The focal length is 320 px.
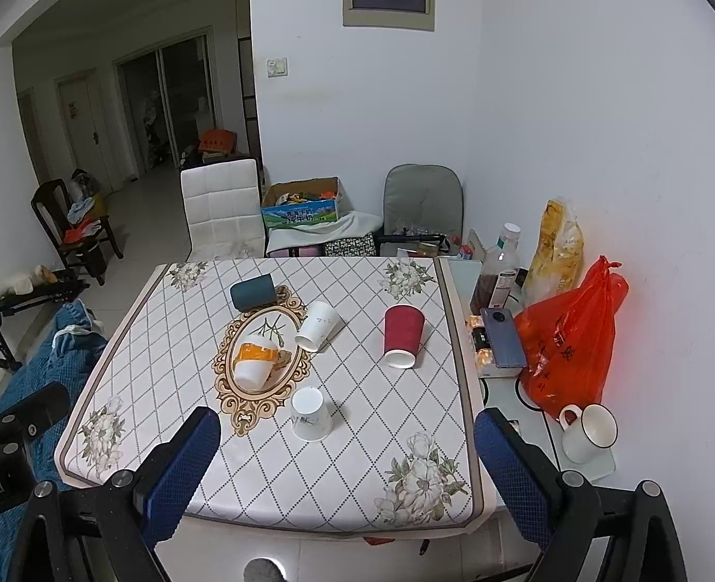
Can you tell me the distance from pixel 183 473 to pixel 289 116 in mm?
1524

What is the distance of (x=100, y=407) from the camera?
1.651 feet

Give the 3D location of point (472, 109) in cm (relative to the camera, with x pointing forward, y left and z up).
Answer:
(122.3, -52.5, 83.8)

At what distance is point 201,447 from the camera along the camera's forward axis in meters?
0.090

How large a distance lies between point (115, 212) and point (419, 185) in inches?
146.41

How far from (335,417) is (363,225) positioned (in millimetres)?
1057

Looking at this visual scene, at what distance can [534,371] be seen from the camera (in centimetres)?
53.9

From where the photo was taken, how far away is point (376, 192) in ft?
5.062

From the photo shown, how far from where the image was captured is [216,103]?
11.390 ft

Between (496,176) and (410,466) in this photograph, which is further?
(496,176)

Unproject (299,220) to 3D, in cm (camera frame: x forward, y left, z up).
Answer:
(139.8, 25.5, 31.8)

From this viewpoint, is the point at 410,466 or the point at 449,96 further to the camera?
the point at 449,96

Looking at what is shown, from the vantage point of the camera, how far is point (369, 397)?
570mm

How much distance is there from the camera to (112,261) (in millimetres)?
2243

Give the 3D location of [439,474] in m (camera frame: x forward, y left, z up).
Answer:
(0.452, -0.139, -0.299)

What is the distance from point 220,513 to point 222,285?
0.587m

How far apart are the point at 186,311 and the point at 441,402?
0.646 m

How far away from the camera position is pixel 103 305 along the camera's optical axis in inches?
71.59

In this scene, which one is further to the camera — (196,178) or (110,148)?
(110,148)

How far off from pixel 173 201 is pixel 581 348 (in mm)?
3815

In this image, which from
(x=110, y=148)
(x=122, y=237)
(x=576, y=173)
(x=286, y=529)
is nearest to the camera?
(x=286, y=529)

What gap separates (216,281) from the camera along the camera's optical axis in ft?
2.736

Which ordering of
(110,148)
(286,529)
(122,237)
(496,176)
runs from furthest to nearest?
1. (110,148)
2. (122,237)
3. (496,176)
4. (286,529)
